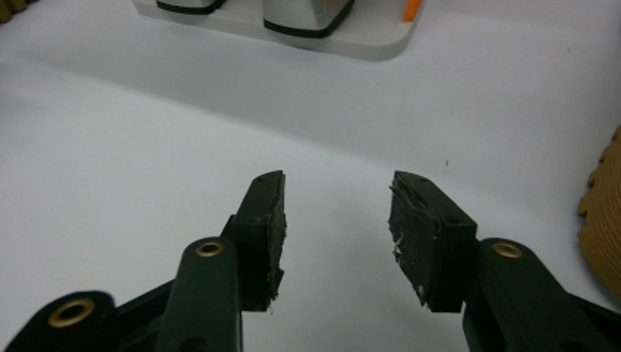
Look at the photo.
Please report the distance between the lens and the surface at (x=513, y=35). Measure in inches. No need to be exact. Digits only. -> 8
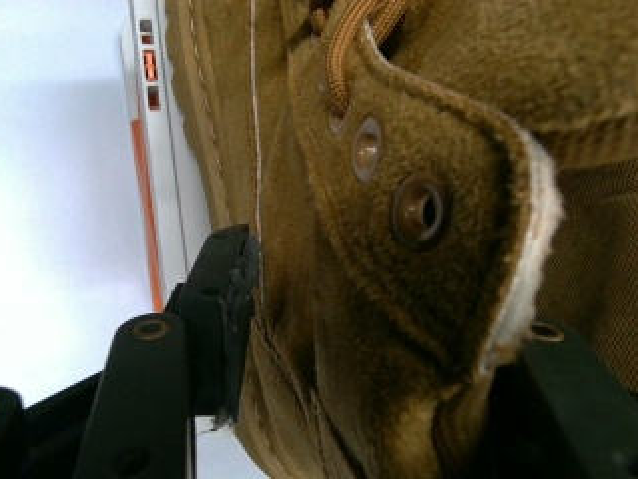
Please report the distance between the lens and the surface at (x=214, y=366). Measure in inches. No need to be exact. Digits only. -> 3
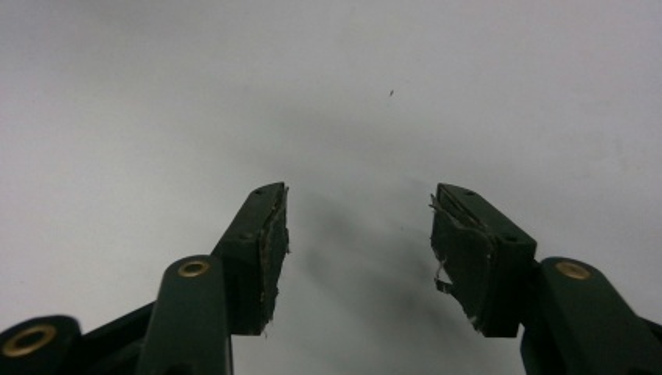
Please report the distance between the lens and the surface at (x=60, y=208). Measure in inches. No need to be exact. Digits only. -> 5
